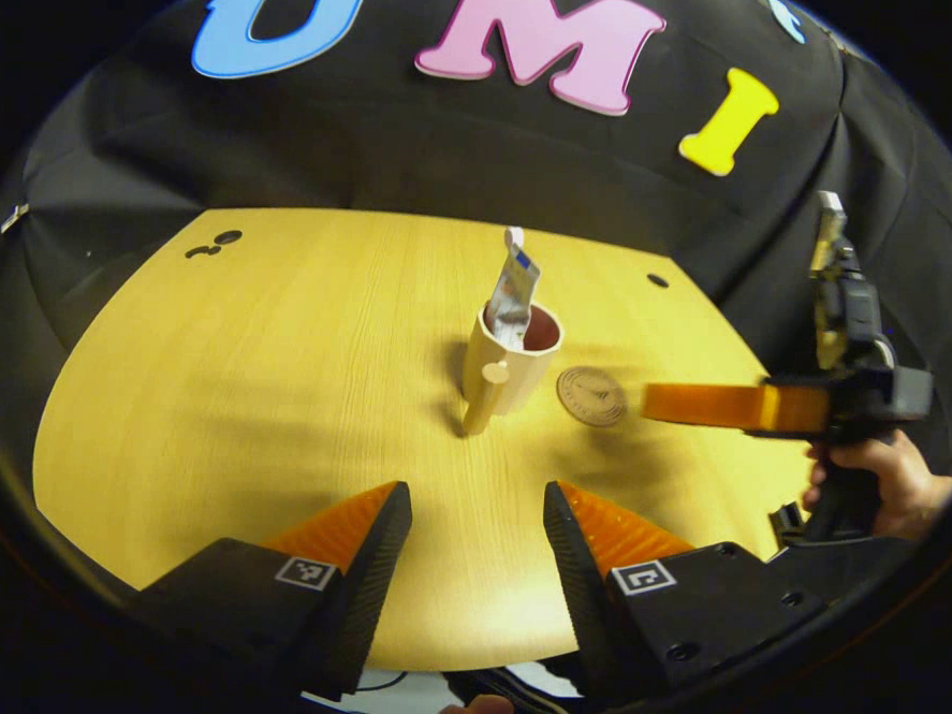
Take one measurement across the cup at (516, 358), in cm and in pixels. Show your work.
True size ~ 7.3 cm
Edge pixels: (470, 336), (544, 372)
Apparent size = sqrt((544 - 470)**2 + (372 - 336)**2) = 82 px
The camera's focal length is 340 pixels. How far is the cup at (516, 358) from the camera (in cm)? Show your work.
Distance = focal length * true size / apparent size = 340 * 7.3 / 82 = 30.3 cm
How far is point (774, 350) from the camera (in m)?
0.701
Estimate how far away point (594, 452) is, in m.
0.316
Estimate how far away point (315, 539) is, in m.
0.085
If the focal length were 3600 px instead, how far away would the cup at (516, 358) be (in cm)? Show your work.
Distance = focal length * true size / apparent size = 3600 * 7.3 / 82 = 320.5 cm
